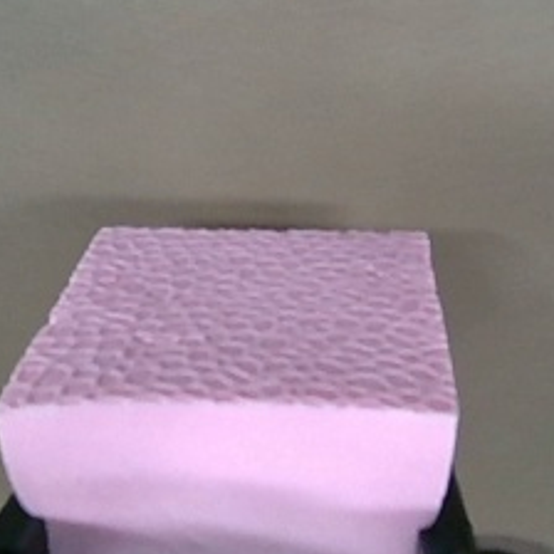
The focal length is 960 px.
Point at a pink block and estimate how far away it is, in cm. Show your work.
Location: (228, 409)
Endpoints: (13, 485), (443, 485)
Size in pixels = 443 - 13 = 430 px
True size ~ 5.5 cm
Distance = focal length * true size / size in pixels = 960 * 5.5 / 430 = 12.3 cm
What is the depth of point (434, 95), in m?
0.200
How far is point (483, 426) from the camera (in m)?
0.214
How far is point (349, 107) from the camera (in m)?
0.202
